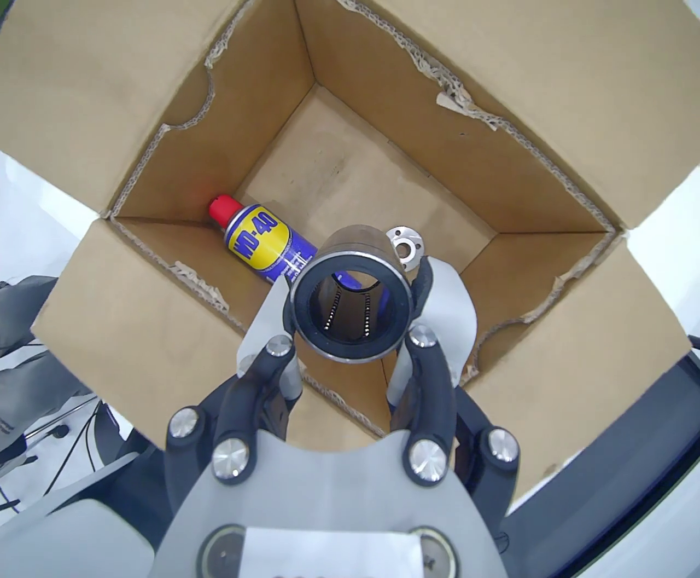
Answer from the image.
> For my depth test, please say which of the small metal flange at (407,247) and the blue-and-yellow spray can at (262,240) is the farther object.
small metal flange
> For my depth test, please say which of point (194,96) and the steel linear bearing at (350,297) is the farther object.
point (194,96)
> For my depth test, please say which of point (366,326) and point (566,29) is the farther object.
point (566,29)
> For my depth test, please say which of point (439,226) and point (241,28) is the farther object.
point (439,226)
